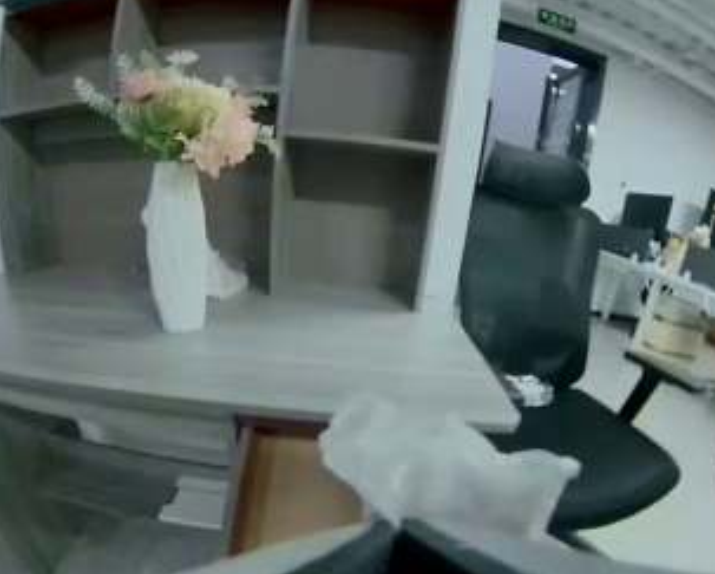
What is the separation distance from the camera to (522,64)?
10.782 ft

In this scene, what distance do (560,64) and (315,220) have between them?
3.91m

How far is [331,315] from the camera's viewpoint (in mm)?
554

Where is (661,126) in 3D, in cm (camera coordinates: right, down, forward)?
(293.5, -172.2, 276.2)

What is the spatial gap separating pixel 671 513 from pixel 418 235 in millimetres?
1422

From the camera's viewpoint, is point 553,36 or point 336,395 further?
point 553,36

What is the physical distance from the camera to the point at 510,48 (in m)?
3.24

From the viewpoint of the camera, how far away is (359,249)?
0.71 meters

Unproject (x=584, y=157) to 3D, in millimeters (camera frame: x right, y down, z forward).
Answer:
(2060, -1275, 2928)

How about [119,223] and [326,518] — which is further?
[119,223]

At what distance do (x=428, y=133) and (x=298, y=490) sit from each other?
608mm

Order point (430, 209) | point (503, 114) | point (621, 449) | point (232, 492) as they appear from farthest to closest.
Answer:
point (503, 114) → point (621, 449) → point (430, 209) → point (232, 492)

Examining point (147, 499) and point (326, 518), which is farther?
point (147, 499)

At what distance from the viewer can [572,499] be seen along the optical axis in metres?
0.52

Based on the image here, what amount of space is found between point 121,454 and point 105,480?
0.08m

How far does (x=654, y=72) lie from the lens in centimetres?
263.4

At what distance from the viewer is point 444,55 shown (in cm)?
56.2

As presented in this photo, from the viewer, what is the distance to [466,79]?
0.63 meters

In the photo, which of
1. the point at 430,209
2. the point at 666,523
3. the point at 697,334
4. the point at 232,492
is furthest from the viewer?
the point at 697,334

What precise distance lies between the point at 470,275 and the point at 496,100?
3338mm

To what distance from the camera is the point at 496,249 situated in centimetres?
94.6

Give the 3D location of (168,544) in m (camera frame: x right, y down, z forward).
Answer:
(-0.536, 0.681, 0.763)

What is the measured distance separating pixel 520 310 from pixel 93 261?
1083 mm
